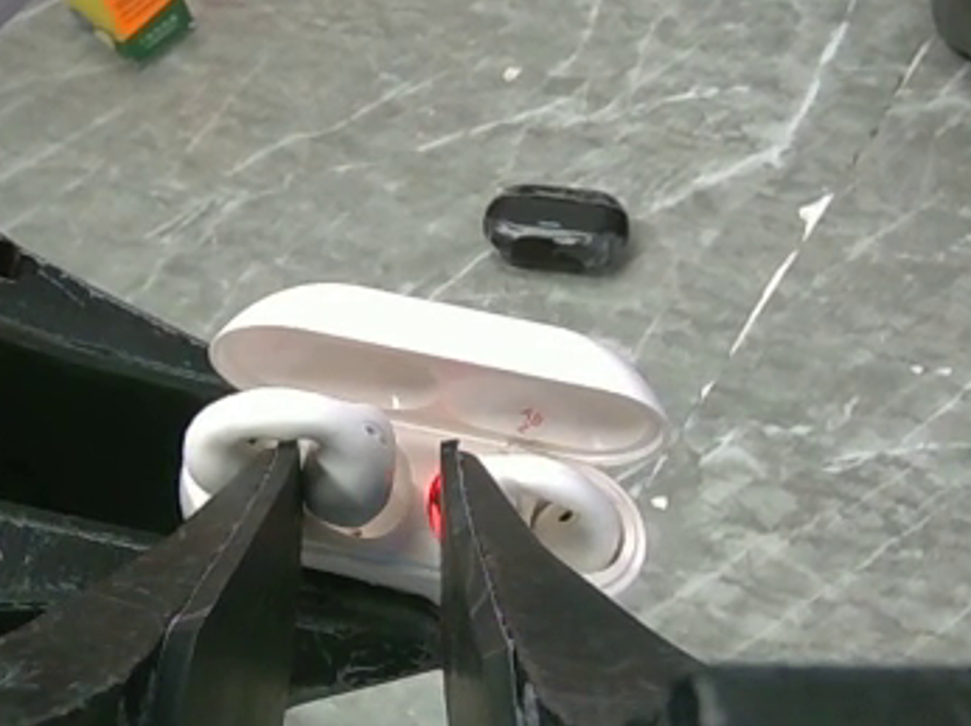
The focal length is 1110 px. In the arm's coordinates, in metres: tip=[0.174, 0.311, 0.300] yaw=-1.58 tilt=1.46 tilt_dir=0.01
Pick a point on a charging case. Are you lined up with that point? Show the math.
Charging case: at (486, 382)
Where the gripper would land if lowered straight down: (365, 478)
Error right in the image ≈ 0.017 m
Error up in the image ≈ 0.012 m
Image right, in the arm's axes = (cos(yaw), sin(yaw)) = (cos(-1.58), sin(-1.58)) = (-0.009, -1.000)
Image up, in the arm's axes = (-sin(yaw), cos(yaw)) = (1.000, -0.009)
Move = error right * image right + error up * image up = 0.017 * (-0.009, -1.000) + 0.012 * (1.000, -0.009) = (0.012, -0.017) m
Target = tip + move = (0.174, 0.311) + (0.012, -0.017) = (0.186, 0.294) m
Distance to move = sqrt(0.012^2 + (-0.017)^2) = 0.021 m
Lined up (within 0.02 m)? 0.021 >= 0.02, so no
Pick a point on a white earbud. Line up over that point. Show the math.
White earbud: at (349, 444)
Where the gripper would land if lowered straight down: (365, 478)
Error right in the image ≈ -0.001 m
Error up in the image ≈ 0.003 m
Image right, in the arm's axes = (cos(yaw), sin(yaw)) = (cos(-1.58), sin(-1.58)) = (-0.009, -1.000)
Image up, in the arm's axes = (-sin(yaw), cos(yaw)) = (1.000, -0.009)
Move = error right * image right + error up * image up = -0.001 * (-0.009, -1.000) + 0.003 * (1.000, -0.009) = (0.003, 0.001) m
Target = tip + move = (0.174, 0.311) + (0.003, 0.001) = (0.177, 0.312) m
Distance to move = sqrt(0.003^2 + 0.001^2) = 0.003 m
Lined up before moving (within 0.02 m)? 0.003 < 0.02, so yes
